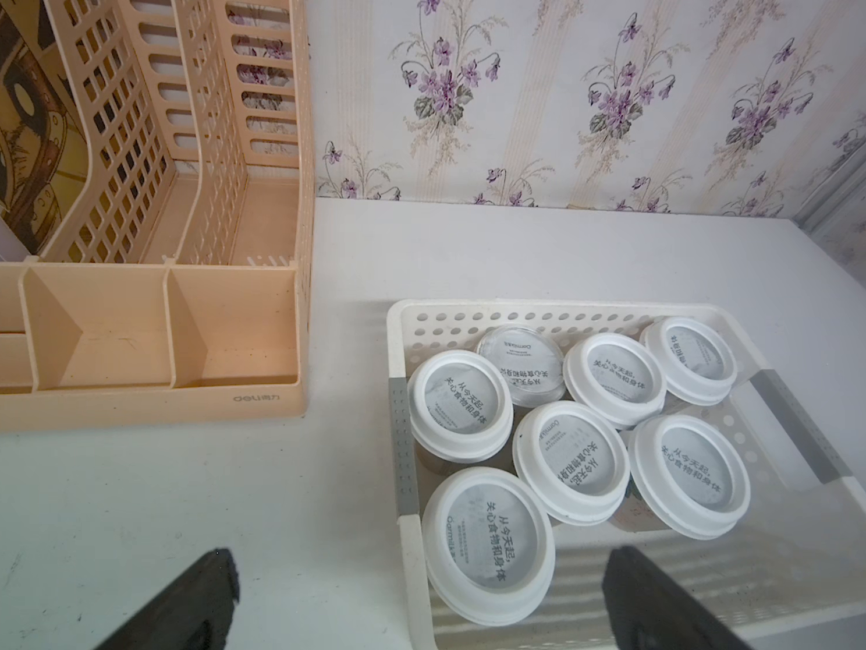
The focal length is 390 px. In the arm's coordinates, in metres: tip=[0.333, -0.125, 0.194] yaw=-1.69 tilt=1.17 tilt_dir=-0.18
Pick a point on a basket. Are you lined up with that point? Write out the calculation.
Basket: pixel (812, 561)
Going straight down, the gripper lands at: (376, 641)
Offset right in the picture ≈ 0.287 m
Offset up in the picture ≈ 0.041 m
Picture right, in the arm's axes = (cos(yaw), sin(yaw)) = (cos(-1.69), sin(-1.69)) = (-0.119, -0.993)
Picture up, in the arm's axes = (-sin(yaw), cos(yaw)) = (0.993, -0.119)
Move = offset right × picture right + offset up × picture up = 0.287 × (-0.119, -0.993) + 0.041 × (0.993, -0.119) = (0.007, -0.290) m
Target = tip + move = (0.333, -0.125) + (0.007, -0.290) = (0.340, -0.415) m
Distance to move = √(0.007² + (-0.290)²) = 0.290 m
Lined up (within 0.02 m)? 0.290 ≥ 0.02, so no
